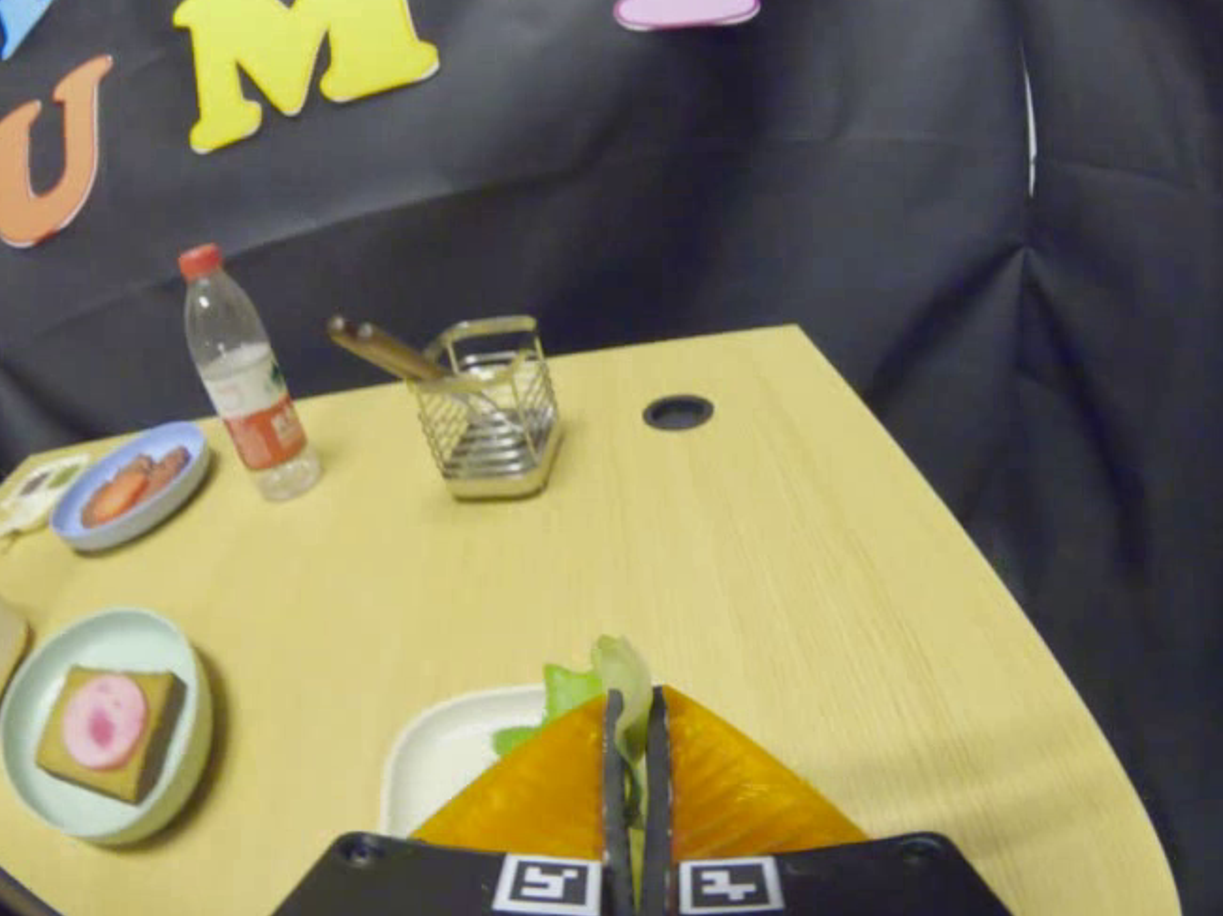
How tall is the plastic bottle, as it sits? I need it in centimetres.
The plastic bottle rises 22.7 cm from the table.
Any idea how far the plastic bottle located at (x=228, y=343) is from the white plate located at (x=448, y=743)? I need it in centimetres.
A straight line from the plastic bottle located at (x=228, y=343) to the white plate located at (x=448, y=743) would be 34.7 cm long.
